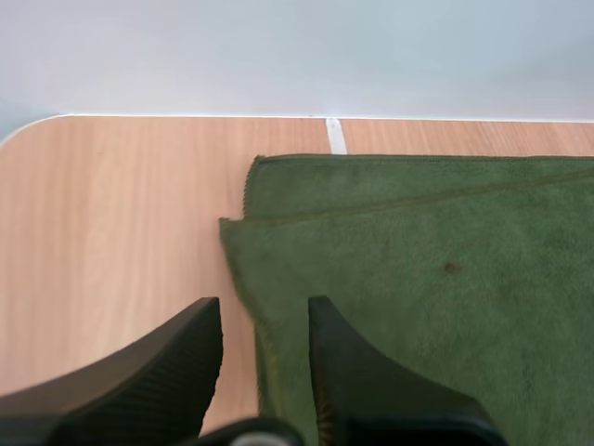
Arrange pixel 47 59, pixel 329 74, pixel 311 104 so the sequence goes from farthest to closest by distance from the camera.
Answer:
1. pixel 311 104
2. pixel 329 74
3. pixel 47 59

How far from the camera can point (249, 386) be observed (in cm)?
19.5

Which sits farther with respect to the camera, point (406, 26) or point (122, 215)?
point (122, 215)

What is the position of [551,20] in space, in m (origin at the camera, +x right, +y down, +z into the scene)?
(0.140, -0.113, 0.201)

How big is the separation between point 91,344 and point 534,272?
28.1 centimetres

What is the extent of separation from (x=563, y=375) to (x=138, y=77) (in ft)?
1.04

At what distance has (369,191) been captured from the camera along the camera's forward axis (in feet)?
0.81

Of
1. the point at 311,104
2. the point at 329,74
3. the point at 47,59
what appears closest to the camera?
the point at 47,59

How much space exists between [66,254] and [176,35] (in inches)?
5.23

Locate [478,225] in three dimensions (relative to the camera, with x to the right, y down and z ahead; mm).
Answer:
(123, 3, 254)

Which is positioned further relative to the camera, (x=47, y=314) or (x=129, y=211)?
(x=129, y=211)

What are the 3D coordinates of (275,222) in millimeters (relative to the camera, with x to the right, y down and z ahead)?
(-18, 1, 222)

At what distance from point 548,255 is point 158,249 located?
0.27m

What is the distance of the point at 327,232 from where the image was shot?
0.748 feet

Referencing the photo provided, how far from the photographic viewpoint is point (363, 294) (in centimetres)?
21.9

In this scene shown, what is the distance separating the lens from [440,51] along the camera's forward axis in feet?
0.70

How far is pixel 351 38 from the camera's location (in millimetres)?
196

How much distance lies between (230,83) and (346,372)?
19.4 cm

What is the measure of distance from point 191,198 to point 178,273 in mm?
48

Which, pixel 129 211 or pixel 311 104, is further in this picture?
pixel 311 104

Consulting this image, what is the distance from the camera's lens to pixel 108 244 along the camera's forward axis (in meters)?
0.21

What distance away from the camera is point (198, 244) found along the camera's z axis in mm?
216

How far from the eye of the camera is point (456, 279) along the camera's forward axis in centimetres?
23.5
